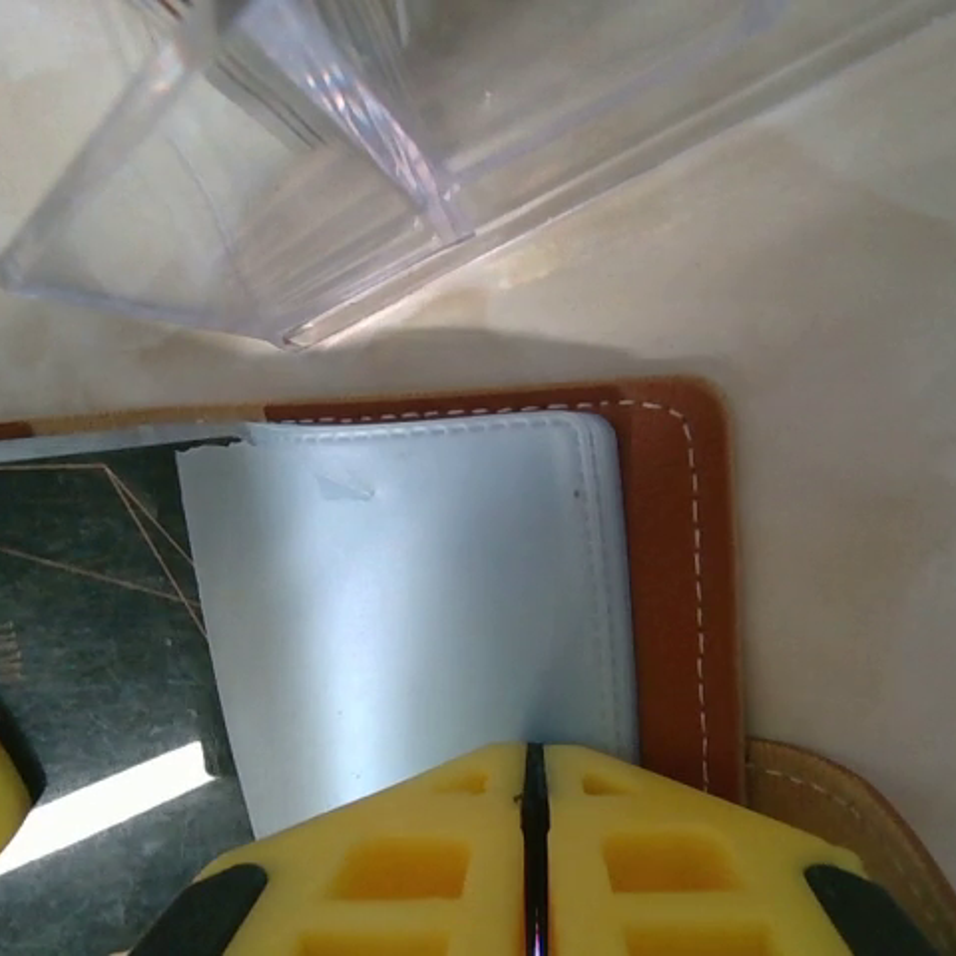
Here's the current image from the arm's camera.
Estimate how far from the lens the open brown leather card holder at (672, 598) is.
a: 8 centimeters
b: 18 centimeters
a
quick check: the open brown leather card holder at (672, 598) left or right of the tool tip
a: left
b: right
b
